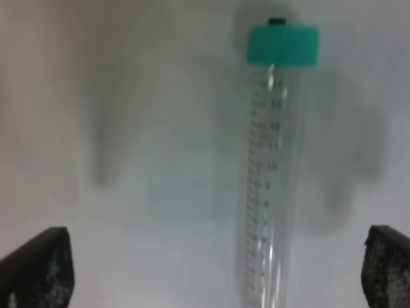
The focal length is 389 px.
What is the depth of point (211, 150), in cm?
13.2
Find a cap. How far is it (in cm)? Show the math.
Pixel: (283, 44)
Edge pixels: (247, 41), (318, 48)
Span in pixels = √((318 − 247)² + (48 − 41)²) = 71 px
True span ≈ 2.0 cm
Distance = focal length × true span / span in pixels = 389 × 2.0 / 71 = 11.0 cm
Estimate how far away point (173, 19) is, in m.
0.122
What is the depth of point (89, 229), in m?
0.140
